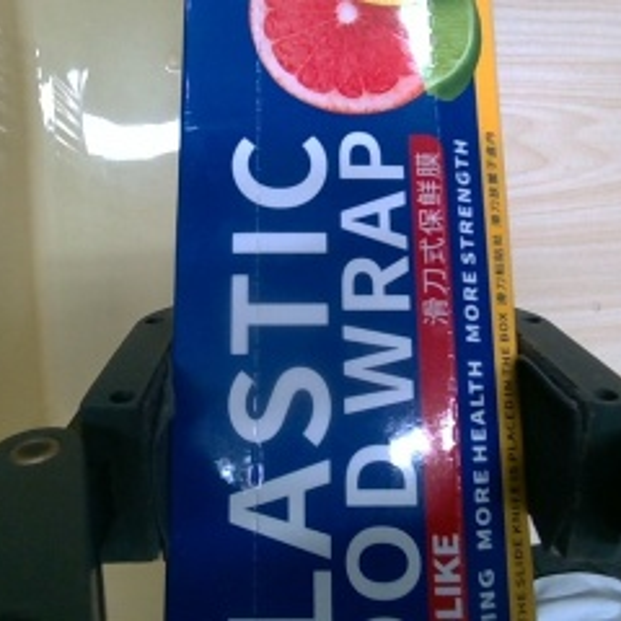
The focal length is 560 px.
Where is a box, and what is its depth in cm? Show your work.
Pixel: (348, 495)
Edge pixels: (177, 310), (511, 310)
Apparent size = 511 - 177 = 334 px
Physical size ≈ 5.1 cm
Depth = focal length * physical size / apparent size = 560 * 5.1 / 334 = 8.6 cm
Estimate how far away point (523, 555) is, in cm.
8.1
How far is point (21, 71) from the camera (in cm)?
24.8
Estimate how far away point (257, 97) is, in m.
0.090
